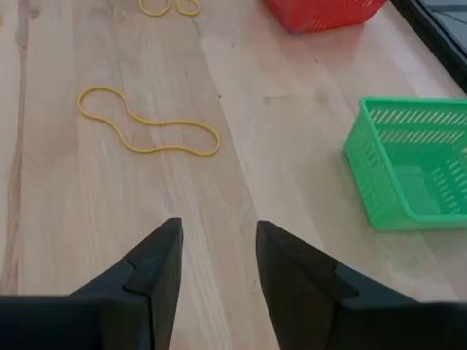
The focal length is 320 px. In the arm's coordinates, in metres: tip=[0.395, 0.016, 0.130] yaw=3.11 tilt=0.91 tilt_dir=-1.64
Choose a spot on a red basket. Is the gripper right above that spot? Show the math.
Red basket: at (305, 16)
Spot straight below the gripper: (197, 300)
Gap right in the picture ≈ 0.127 m
Gap up in the picture ≈ 0.308 m
Picture right, in the arm's axes = (cos(yaw), sin(yaw)) = (cos(3.11), sin(3.11)) = (-1.000, 0.032)
Picture up, in the arm's axes = (-sin(yaw), cos(yaw)) = (-0.032, -1.000)
Move = gap right · picture right + gap up · picture up = 0.127 · (-1.000, 0.032) + 0.308 · (-0.032, -1.000) = (-0.137, -0.304) m
New position = tip + move = (0.395, 0.016) + (-0.137, -0.304) = (0.258, -0.288) m
Distance to move = √((-0.137)² + (-0.304)²) = 0.333 m
Lined up (within 0.02 m)? 0.333 ≥ 0.02, so no
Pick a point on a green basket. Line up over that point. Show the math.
Green basket: at (425, 142)
Spot straight below the gripper: (197, 300)
Gap right in the picture ≈ 0.227 m
Gap up in the picture ≈ 0.149 m
Picture right, in the arm's axes = (cos(yaw), sin(yaw)) = (cos(3.11), sin(3.11)) = (-1.000, 0.032)
Picture up, in the arm's axes = (-sin(yaw), cos(yaw)) = (-0.032, -1.000)
Move = gap right · picture right + gap up · picture up = 0.227 · (-1.000, 0.032) + 0.149 · (-0.032, -1.000) = (-0.232, -0.142) m
New position = tip + move = (0.395, 0.016) + (-0.232, -0.142) = (0.163, -0.126) m
Distance to move = √((-0.232)² + (-0.142)²) = 0.272 m
Lined up before moving (within 0.02 m)? 0.272 ≥ 0.02, so no
